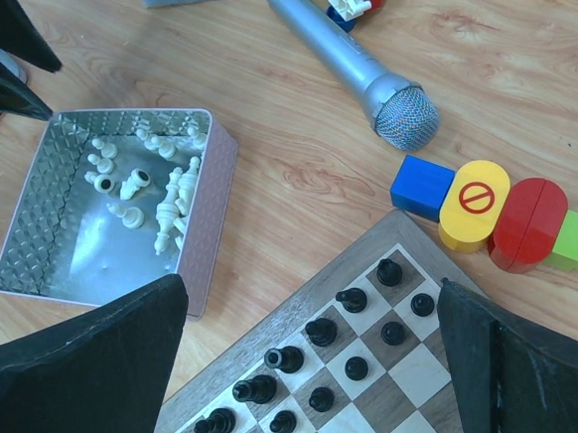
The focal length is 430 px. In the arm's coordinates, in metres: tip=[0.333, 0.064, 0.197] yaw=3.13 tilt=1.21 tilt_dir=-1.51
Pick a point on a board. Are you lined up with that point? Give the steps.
Board: at (388, 432)
Going straight down, the gripper lands at: (364, 333)
Error right in the picture ≈ 0.015 m
Error up in the picture ≈ -0.063 m
Picture right, in the arm's axes = (cos(yaw), sin(yaw)) = (cos(3.13), sin(3.13)) = (-1.000, 0.012)
Picture up, in the arm's axes = (-sin(yaw), cos(yaw)) = (-0.012, -1.000)
Move = error right × picture right + error up × picture up = 0.015 × (-1.000, 0.012) + (-0.063) × (-0.012, -1.000) = (-0.014, 0.063) m
New position = tip + move = (0.333, 0.064) + (-0.014, 0.063) = (0.319, 0.127) m
Length of the move = √((-0.014)² + 0.063²) = 0.065 m
Lined up (within 0.02 m)? 0.065 ≥ 0.02, so no
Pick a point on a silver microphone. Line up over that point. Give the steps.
Silver microphone: at (400, 111)
Going straight down, the gripper lands at: (364, 333)
Error right in the picture ≈ 0.035 m
Error up in the picture ≈ 0.158 m
Picture right, in the arm's axes = (cos(yaw), sin(yaw)) = (cos(3.13), sin(3.13)) = (-1.000, 0.012)
Picture up, in the arm's axes = (-sin(yaw), cos(yaw)) = (-0.012, -1.000)
Move = error right × picture right + error up × picture up = 0.035 × (-1.000, 0.012) + 0.158 × (-0.012, -1.000) = (-0.037, -0.158) m
New position = tip + move = (0.333, 0.064) + (-0.037, -0.158) = (0.296, -0.094) m
Length of the move = √((-0.037)² + (-0.158)²) = 0.162 m
Lined up before moving (within 0.02 m)? 0.162 ≥ 0.02, so no
